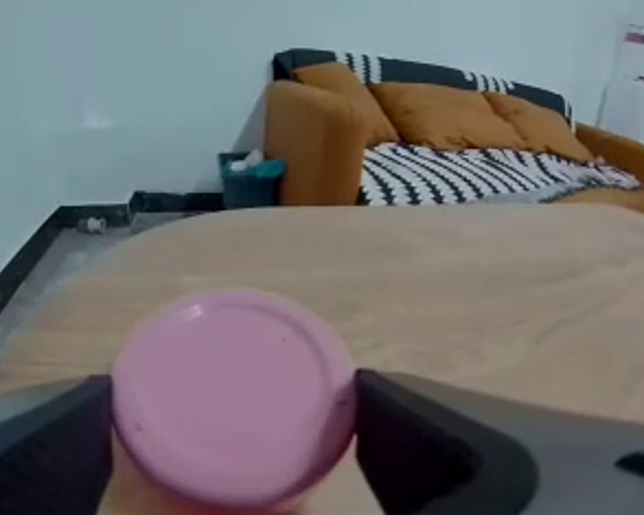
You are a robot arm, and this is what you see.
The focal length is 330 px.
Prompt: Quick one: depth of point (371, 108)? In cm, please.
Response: 92.7 centimeters

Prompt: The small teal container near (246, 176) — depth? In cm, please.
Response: 86.0 centimeters

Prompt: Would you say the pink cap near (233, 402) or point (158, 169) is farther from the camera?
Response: point (158, 169)

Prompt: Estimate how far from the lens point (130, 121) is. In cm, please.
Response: 93.9 centimeters

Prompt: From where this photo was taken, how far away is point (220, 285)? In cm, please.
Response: 23.4 centimeters

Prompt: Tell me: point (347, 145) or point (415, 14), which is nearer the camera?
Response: point (347, 145)

